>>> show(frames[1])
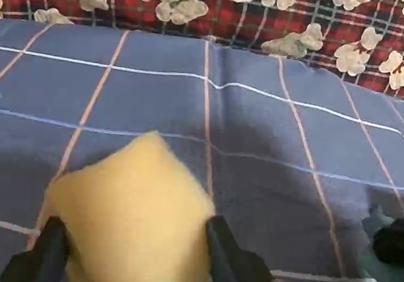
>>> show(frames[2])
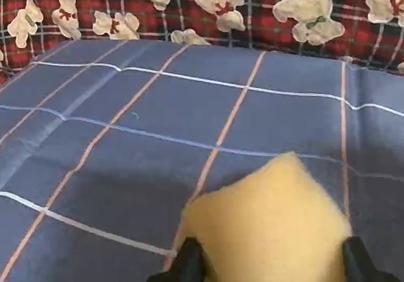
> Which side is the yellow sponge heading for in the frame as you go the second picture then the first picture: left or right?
left
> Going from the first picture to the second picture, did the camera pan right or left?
left
